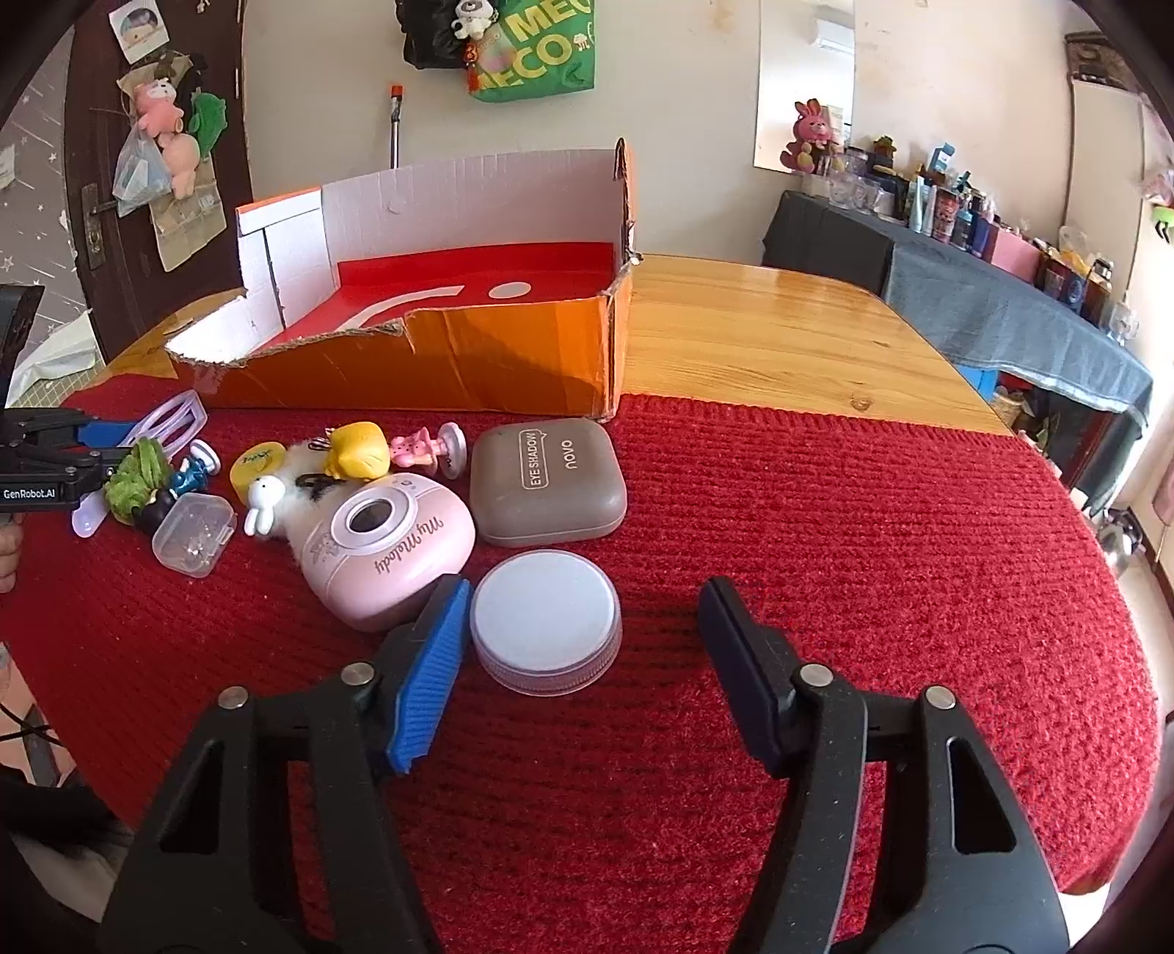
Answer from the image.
Which sits in front relative to the camera, the white round lid or the small figurine at (417, 448)?
[a] the white round lid
[b] the small figurine

a

How wide must the gripper open to fit around the white round lid?
[a] 0.060 m
[b] 0.036 m

b

What's the camera's distance to the yellow duck toy?
[a] 0.238 m
[b] 0.132 m

b

